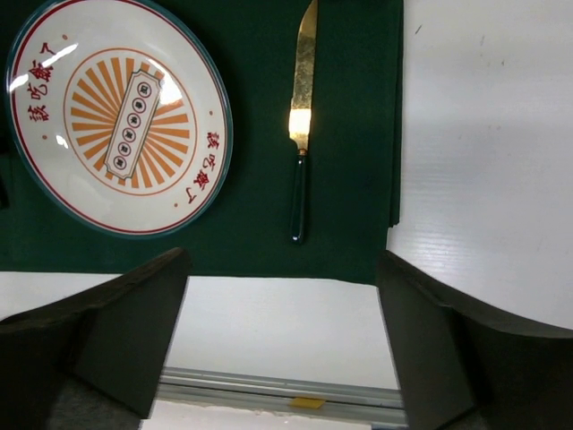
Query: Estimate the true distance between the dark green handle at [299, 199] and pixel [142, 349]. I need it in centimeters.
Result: 21.1 centimeters or so.
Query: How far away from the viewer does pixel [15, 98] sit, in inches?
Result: Roughly 11.6 inches from the viewpoint.
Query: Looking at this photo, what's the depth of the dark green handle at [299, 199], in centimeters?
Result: Close to 30.6 centimeters.
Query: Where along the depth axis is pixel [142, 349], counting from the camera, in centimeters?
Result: 10.8 centimeters.
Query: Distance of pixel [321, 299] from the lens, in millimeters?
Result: Looks like 346 millimeters.
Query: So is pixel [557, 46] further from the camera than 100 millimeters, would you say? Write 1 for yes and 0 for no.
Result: 1
